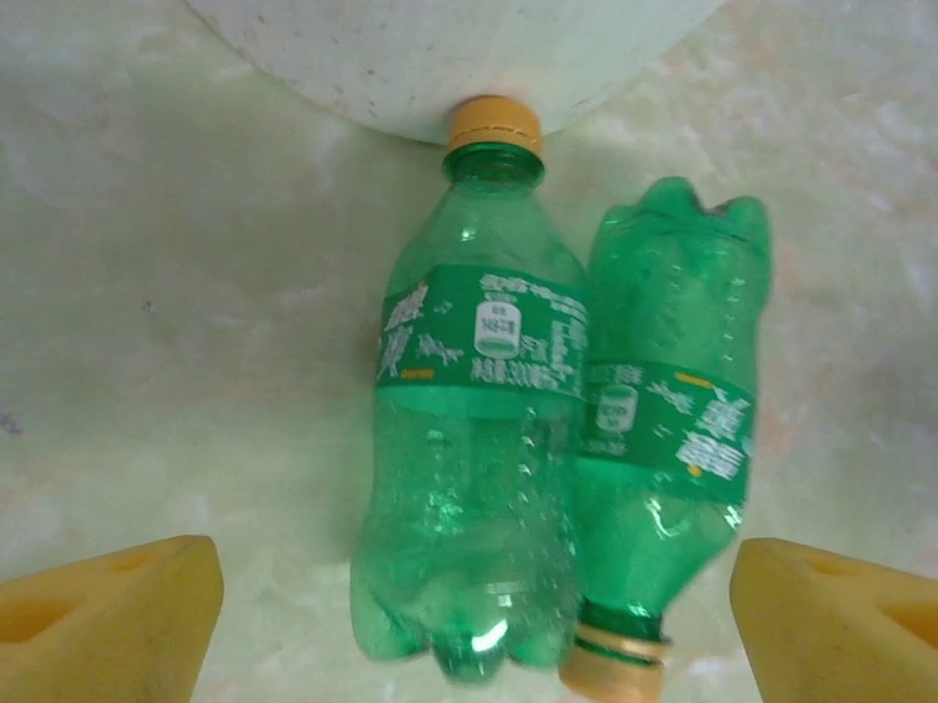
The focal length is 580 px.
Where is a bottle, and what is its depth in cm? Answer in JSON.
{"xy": [463, 571], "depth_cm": 13.3}
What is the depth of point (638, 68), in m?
0.20
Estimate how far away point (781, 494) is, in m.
0.25
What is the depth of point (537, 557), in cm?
14.3
